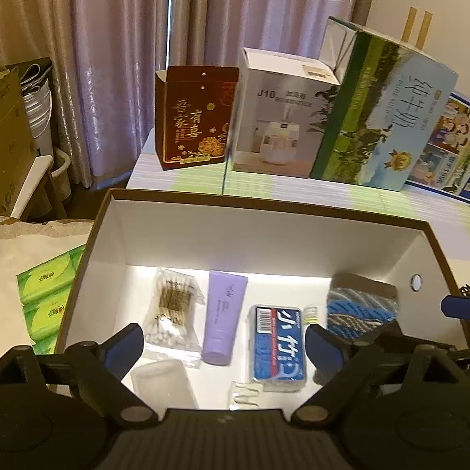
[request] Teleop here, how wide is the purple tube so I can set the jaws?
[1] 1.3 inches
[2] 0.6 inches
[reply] 1
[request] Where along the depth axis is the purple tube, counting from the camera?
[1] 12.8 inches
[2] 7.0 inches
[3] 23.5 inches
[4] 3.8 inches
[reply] 1
